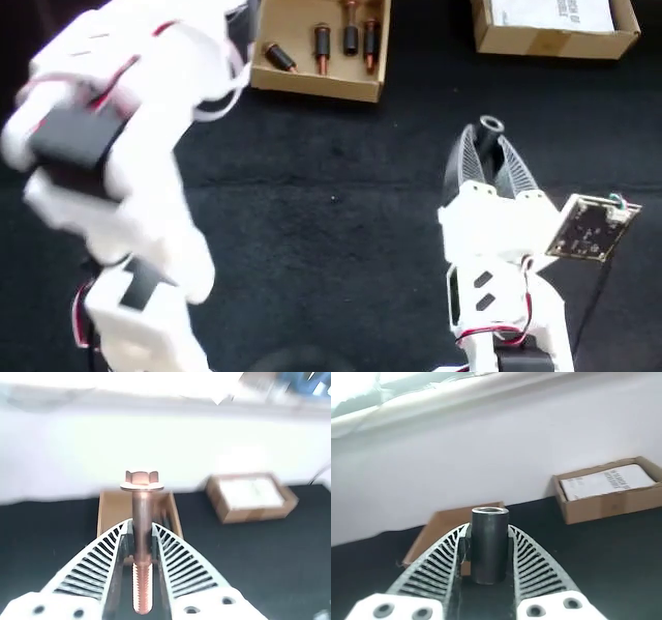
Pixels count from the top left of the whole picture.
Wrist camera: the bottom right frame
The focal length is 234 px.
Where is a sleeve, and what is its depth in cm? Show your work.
Position in the image: (490, 545)
Endpoints: (466, 545), (508, 545)
Size in pixels = 508 − 466 = 42 px
Physical size ≈ 2.2 cm
Depth = focal length × physical size ÷ size in pixels = 234 × 2.2 ÷ 42 = 12.3 cm
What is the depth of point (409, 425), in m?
0.462
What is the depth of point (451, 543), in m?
0.116
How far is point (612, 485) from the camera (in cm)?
42.0
